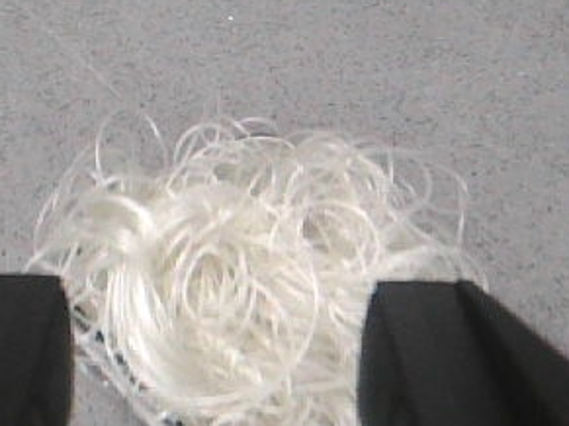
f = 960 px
(1) How far away from the viewer does the spot at (515, 325) sit, in mm?
Solution: 102
(2) please estimate depth for the spot at (364, 382)
Use mm.
Solution: 116
(3) Relative to the camera, is the spot at (247, 104) farther off than the spot at (323, 397)?
Solution: yes
(4) camera to the spot at (378, 75) distance pls
Use mm.
Solution: 570
(5) Which is closer to where the photo was taken from, the spot at (462, 419) or the spot at (30, 227)?
Solution: spot at (462, 419)
